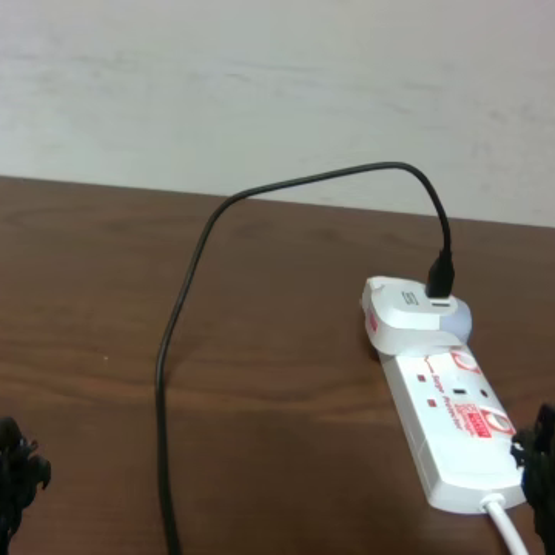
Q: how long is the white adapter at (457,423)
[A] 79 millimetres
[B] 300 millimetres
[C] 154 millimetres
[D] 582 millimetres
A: C
